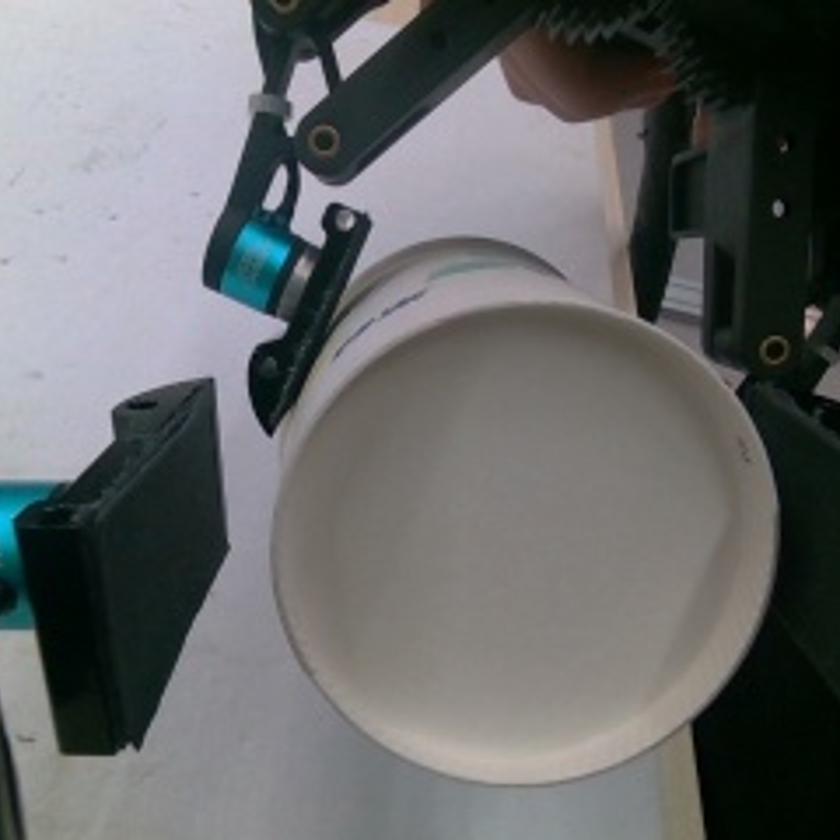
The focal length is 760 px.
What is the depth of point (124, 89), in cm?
33.9
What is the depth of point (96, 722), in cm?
7.8
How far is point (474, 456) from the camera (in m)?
0.08
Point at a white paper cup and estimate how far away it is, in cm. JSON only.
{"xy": [526, 509], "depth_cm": 7.9}
